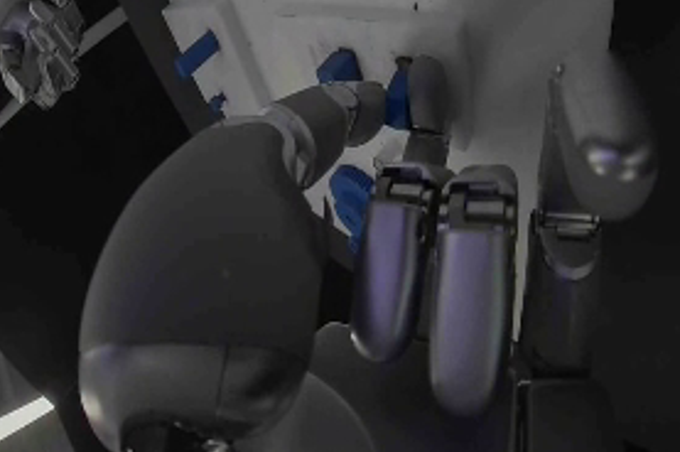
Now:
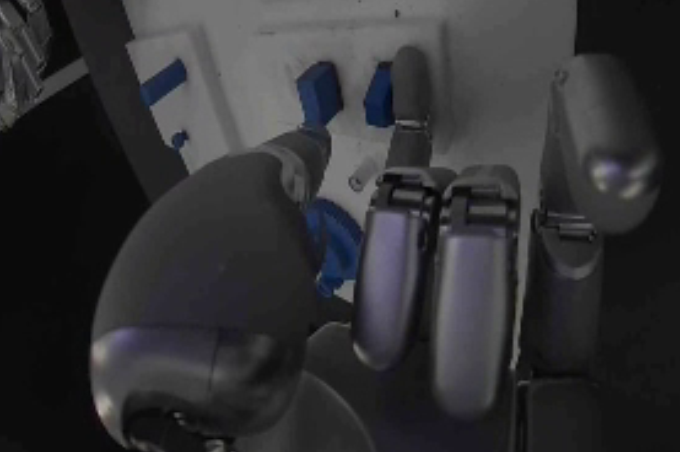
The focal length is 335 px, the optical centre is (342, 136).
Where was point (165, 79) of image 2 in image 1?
[200, 50]
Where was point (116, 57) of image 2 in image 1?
[155, 21]
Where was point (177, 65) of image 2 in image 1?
[210, 36]
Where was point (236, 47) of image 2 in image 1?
[263, 22]
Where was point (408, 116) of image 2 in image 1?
[425, 123]
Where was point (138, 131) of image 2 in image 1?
[183, 89]
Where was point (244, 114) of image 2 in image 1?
[276, 84]
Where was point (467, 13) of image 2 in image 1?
[489, 15]
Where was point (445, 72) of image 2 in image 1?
[465, 74]
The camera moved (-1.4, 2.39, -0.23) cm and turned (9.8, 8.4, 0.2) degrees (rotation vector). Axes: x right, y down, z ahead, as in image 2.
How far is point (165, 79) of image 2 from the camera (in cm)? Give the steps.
Same point in image 1: (200, 50)
Lens distortion: too large to triangulate
Depth by eye ≈ 23.8 cm
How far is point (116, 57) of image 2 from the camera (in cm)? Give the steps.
Same point in image 1: (155, 21)
Lens distortion: too large to triangulate
Depth by eye ≈ 40.7 cm
